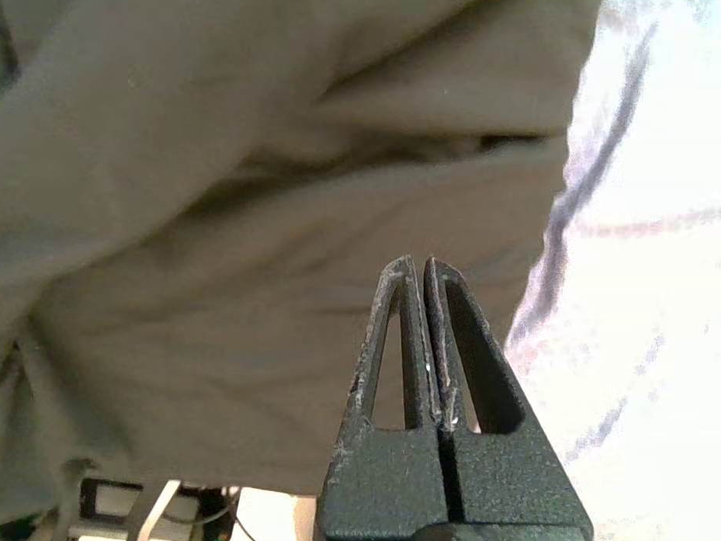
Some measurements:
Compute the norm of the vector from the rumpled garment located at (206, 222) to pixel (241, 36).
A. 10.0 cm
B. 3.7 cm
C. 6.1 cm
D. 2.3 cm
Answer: C
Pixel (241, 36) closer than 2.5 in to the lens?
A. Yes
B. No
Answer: B
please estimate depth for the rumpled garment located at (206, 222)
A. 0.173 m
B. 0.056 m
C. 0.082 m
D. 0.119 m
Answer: A
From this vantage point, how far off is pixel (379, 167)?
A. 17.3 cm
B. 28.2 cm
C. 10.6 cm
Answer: A
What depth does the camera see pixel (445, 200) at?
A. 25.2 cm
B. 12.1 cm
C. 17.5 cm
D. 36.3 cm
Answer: C
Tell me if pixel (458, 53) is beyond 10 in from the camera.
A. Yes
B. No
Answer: B
